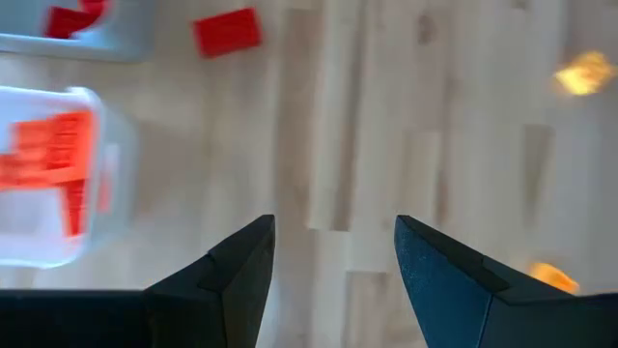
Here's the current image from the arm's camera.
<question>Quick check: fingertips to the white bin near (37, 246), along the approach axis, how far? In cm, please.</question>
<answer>around 16.5 cm</answer>
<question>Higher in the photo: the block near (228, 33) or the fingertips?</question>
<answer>the block near (228, 33)</answer>
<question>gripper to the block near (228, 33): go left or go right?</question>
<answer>left</answer>
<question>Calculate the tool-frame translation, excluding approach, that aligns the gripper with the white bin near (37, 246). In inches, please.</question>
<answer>left 11.0 in, down 4.4 in</answer>
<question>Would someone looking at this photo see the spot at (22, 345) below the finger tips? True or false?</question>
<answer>true</answer>
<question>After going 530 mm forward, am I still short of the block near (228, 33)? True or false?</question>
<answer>false</answer>
